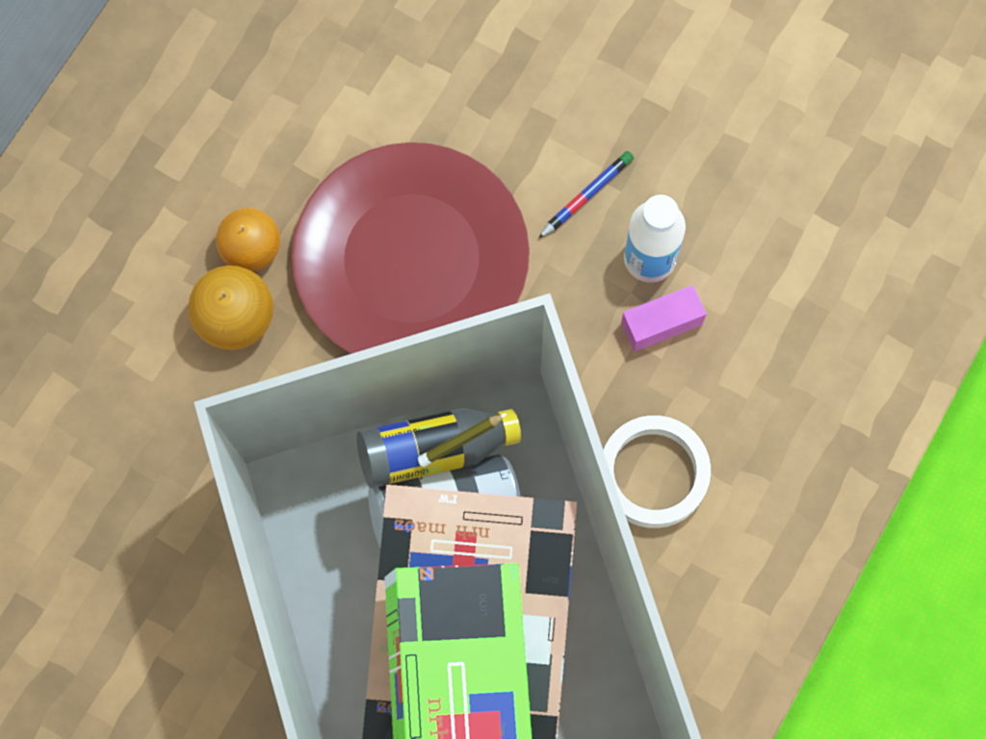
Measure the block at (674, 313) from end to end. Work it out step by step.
Actual size: about 7.5 cm
Edges: (626, 333), (701, 303)
Size in the image = sqrt((701 - 626)^2 + (333 - 303)^2) = 81 px
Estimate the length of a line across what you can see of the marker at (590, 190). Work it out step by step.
Actual size: about 12.1 cm
Edges: (539, 237), (631, 154)
Size in the image = sqrt((631 - 539)^2 + (237 - 154)^2) = 124 px
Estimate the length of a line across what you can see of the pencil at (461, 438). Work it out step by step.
Actual size: about 8.8 cm
Edges: (419, 463), (506, 413)
Size in the image = sqrt((506 - 419)^2 + (463 - 413)^2) = 100 px
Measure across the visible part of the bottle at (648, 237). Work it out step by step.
Actual size: about 4.8 cm
Edges: (627, 232), (680, 245)
Size in the image = sqrt((680 - 627)^2 + (245 - 232)^2) = 55 px
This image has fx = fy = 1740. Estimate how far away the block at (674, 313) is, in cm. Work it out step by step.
Distance from the camera = focal length * actual size / size in the image = 1740 * 7.5 / 81 = 161.1 cm
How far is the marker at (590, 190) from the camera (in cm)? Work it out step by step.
Distance from the camera = focal length * actual size / size in the image = 1740 * 12.1 / 124 = 169.8 cm
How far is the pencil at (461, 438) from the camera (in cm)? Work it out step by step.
Distance from the camera = focal length * actual size / size in the image = 1740 * 8.8 / 100 = 153.1 cm
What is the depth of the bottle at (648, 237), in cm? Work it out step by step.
Distance from the camera = focal length * actual size / size in the image = 1740 * 4.8 / 55 = 151.9 cm
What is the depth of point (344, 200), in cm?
165.7
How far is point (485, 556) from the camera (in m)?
1.428
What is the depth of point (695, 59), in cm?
170.2
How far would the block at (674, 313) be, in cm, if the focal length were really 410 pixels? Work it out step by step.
Distance from the camera = focal length * actual size / size in the image = 410 * 7.5 / 81 = 38.0 cm
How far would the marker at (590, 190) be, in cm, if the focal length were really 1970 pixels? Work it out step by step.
Distance from the camera = focal length * actual size / size in the image = 1970 * 12.1 / 124 = 192.2 cm
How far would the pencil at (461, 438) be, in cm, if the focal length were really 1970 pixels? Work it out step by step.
Distance from the camera = focal length * actual size / size in the image = 1970 * 8.8 / 100 = 173.4 cm
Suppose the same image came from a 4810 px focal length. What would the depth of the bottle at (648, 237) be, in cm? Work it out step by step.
Distance from the camera = focal length * actual size / size in the image = 4810 * 4.8 / 55 = 419.8 cm
